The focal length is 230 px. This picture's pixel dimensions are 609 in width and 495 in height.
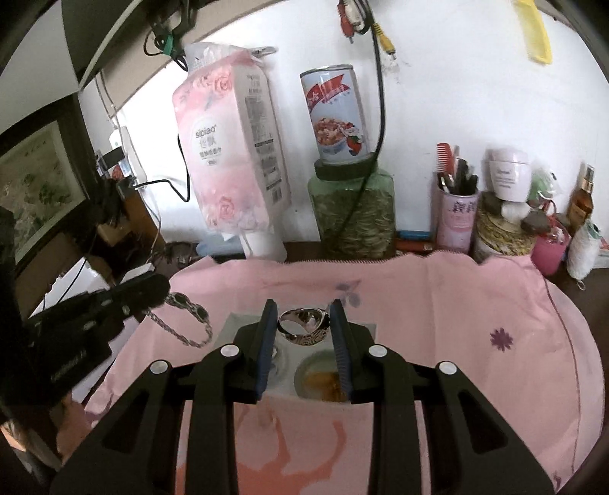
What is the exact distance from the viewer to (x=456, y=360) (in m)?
0.196

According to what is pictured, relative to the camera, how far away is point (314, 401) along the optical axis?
0.172 meters

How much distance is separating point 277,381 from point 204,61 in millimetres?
458

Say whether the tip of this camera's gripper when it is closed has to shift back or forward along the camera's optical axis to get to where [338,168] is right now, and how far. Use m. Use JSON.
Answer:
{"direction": "forward", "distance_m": 0.132}

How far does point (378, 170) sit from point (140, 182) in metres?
0.576

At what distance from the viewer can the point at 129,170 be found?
0.469 meters

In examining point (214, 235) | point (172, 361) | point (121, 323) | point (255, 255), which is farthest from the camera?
point (214, 235)

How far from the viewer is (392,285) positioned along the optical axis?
0.309 m

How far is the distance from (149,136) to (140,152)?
70 millimetres

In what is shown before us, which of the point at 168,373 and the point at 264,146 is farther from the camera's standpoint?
the point at 264,146

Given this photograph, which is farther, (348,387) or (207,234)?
(207,234)

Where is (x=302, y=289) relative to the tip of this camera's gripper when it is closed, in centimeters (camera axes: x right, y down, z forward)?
(-0.1, 2.1, 20.0)

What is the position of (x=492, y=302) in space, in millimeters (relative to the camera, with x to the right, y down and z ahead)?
(253, 72, 229)

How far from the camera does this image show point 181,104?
263 mm

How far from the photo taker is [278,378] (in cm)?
24.0

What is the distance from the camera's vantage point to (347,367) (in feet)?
0.243

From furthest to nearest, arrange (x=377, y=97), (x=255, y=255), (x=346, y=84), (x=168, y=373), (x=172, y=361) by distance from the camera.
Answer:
(x=255, y=255)
(x=172, y=361)
(x=377, y=97)
(x=346, y=84)
(x=168, y=373)

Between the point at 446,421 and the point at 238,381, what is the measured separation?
0.066m

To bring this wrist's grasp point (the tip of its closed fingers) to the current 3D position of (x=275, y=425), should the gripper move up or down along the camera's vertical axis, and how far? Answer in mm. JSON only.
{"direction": "down", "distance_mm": 149}

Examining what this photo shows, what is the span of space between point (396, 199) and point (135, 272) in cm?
63.6

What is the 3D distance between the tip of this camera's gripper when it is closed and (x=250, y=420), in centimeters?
17.9

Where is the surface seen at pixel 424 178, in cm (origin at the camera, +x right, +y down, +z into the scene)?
(18.6, -10.8, 31.0)

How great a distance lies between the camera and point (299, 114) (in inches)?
12.31

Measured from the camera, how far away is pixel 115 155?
0.417m

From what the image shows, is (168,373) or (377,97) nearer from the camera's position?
(168,373)

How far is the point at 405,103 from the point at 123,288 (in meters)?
0.366

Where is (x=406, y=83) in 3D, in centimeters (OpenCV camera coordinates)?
(14.0, -22.4, 23.3)
